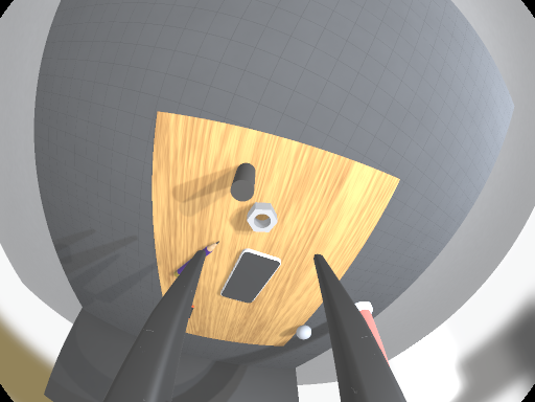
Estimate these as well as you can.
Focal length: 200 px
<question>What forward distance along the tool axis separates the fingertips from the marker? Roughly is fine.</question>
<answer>5 inches</answer>
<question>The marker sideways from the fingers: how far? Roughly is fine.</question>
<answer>left by 4 inches</answer>
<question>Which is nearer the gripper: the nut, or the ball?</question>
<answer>the nut</answer>
